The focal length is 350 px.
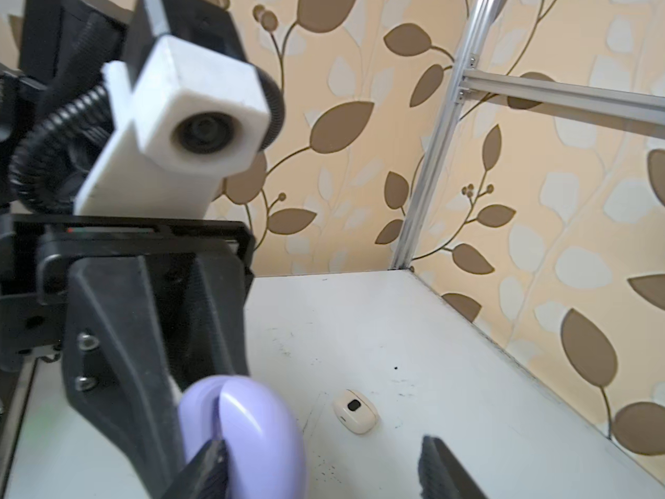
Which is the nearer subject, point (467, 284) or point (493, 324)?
point (493, 324)

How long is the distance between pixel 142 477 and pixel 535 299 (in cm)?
68.3

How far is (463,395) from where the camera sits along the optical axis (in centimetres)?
52.7

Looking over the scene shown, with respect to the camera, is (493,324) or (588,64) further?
(493,324)

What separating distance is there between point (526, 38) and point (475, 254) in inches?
15.32

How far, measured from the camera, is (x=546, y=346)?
2.058 ft

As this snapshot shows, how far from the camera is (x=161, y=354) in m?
0.116

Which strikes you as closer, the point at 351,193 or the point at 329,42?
the point at 329,42

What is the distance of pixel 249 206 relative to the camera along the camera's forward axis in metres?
0.686

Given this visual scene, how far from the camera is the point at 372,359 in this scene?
55.0 centimetres

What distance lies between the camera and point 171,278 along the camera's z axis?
0.147 meters

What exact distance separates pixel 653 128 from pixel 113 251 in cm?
67.2

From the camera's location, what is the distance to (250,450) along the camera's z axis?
0.337ft

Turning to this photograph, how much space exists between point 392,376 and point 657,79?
54.1 centimetres

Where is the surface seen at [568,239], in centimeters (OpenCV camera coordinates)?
(39.4, -1.5, 60.0)

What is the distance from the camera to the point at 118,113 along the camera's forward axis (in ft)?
0.372

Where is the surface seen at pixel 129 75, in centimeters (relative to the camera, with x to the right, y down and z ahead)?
(-6.5, -5.2, 11.3)

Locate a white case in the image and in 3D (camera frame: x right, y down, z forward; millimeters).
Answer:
[355, 412], at (28, 184, 420)
